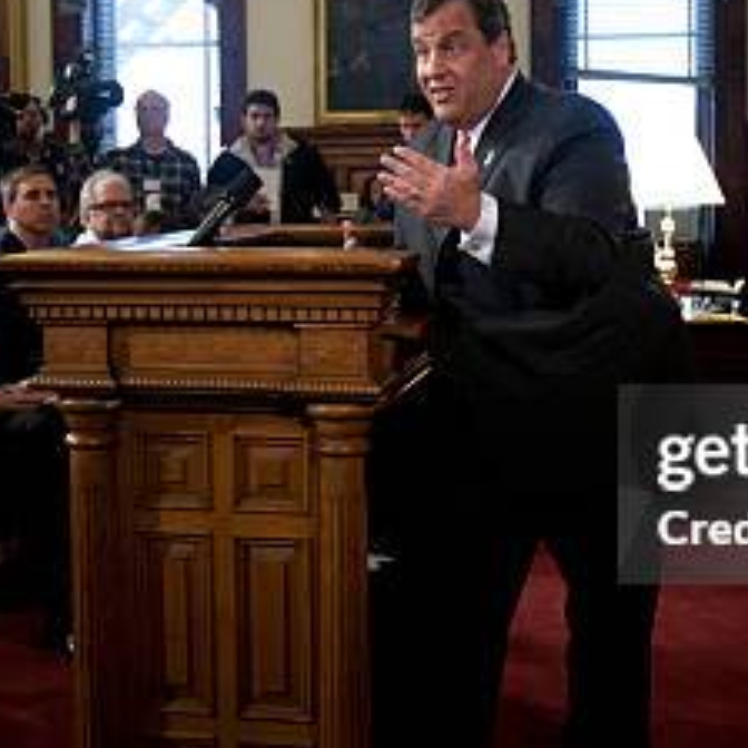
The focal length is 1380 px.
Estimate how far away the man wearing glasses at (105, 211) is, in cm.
440.6
